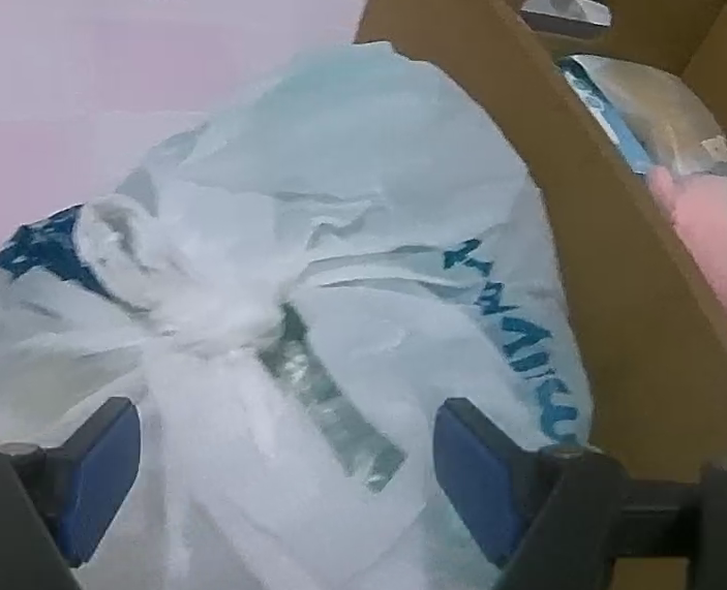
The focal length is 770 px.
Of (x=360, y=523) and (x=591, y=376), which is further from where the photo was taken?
(x=591, y=376)

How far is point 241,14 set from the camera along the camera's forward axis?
1.521 ft

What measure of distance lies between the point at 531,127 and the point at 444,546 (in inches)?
6.97

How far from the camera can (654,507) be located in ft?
0.302

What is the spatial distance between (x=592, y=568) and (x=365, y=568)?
0.105 m

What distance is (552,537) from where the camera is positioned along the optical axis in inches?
3.24

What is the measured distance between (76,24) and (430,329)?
12.39 inches

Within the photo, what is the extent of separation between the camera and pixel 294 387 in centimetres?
19.7

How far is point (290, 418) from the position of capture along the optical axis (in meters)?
0.190

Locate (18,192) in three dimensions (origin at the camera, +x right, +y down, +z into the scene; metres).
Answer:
(-0.148, -0.043, 0.307)

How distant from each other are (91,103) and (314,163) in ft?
0.625

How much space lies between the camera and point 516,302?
22.6 cm

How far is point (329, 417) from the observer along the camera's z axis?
19.3 cm

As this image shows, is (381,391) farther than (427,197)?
No

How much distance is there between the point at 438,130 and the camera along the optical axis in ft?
0.816

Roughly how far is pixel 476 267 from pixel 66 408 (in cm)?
12.3

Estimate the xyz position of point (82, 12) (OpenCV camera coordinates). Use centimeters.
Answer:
(-16.4, -16.6, 41.1)

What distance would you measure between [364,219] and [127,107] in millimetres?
204

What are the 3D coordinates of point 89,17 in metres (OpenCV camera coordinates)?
(-0.160, -0.163, 0.412)

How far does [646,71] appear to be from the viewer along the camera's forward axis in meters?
0.493

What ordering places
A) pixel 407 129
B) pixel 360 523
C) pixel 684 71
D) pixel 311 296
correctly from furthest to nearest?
pixel 684 71
pixel 407 129
pixel 311 296
pixel 360 523

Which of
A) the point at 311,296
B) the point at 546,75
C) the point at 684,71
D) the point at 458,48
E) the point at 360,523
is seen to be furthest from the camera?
the point at 684,71

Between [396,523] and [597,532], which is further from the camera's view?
[396,523]
